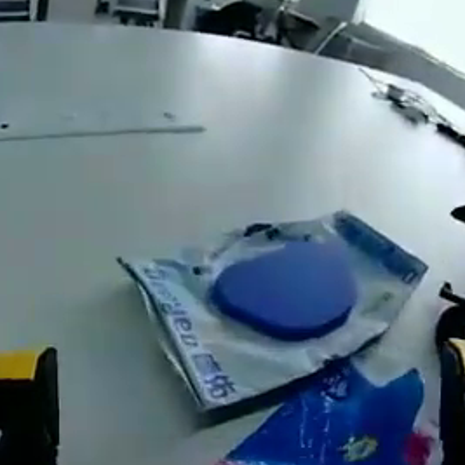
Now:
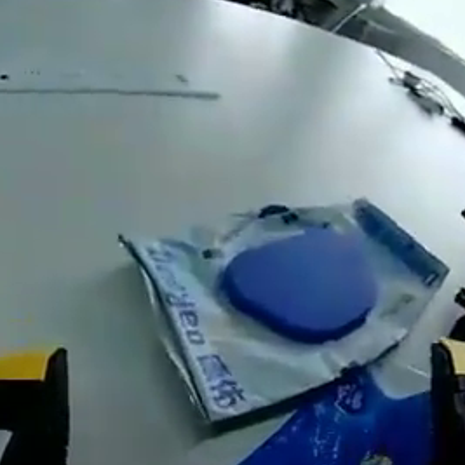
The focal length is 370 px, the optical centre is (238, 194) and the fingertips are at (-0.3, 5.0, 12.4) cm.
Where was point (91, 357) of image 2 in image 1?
[92, 362]
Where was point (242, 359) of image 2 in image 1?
[233, 357]
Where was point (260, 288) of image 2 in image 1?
[247, 296]
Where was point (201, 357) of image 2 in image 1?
[195, 355]
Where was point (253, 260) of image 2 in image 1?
[239, 272]
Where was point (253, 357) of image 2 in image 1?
[243, 355]
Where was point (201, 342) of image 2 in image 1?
[194, 344]
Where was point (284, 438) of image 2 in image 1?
[275, 423]
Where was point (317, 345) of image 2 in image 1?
[301, 342]
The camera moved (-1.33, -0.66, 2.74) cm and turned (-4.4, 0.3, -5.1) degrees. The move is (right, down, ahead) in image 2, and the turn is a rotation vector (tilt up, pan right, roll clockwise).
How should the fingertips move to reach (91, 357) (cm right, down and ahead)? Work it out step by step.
In image 1: (92, 362)
Lens distortion: noticeable, but triangulation still works here
Without the rotation = (92, 362) rotated by (4.4, -0.3, 5.1) degrees = (81, 316)
Parallax in y = 316 - 357 = -41 px
Pixels from centre = 316 - 194 = 122 px
Depth = (focal length * move down - pixels from centre * move ahead) / parallax = (370 * (-0.66) - 122 * 2.74) / (-41) = (-244.2 - 334.28) / (-41) = -578.48 / (-41) = 14.1 cm
Right of the camera: about -6.4 cm
Down from the camera: about 7.1 cm
Offset = (right, down, depth) - fingertips = (-6.4, 7.1, 14.1) - (-0.3, 5.0, 12.4) = (-6.1, 2.1, 1.7) cm
Would the fingertips close on that exact spot? no
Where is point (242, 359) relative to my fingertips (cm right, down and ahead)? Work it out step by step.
In image 1: (233, 357)
Lens distortion: noticeable, but triangulation still works here
Without the rotation = (233, 357) rotated by (4.4, -0.3, 5.1) degrees = (218, 323)
Parallax in y = 323 - 359 = -36 px
Pixels from centre = 323 - 194 = 129 px
Depth = (focal length * move down - pixels from centre * move ahead) / parallax = (370 * (-0.66) - 129 * 2.74) / (-36) = (-244.2 - 353.46) / (-36) = -597.66 / (-36) = 16.6 cm
Right of the camera: about 0.2 cm
Down from the camera: about 8.0 cm
Offset = (right, down, depth) - fingertips = (0.2, 8.0, 16.6) - (-0.3, 5.0, 12.4) = (0.5, 3.0, 4.2) cm
Would the fingertips close on that exact spot? no
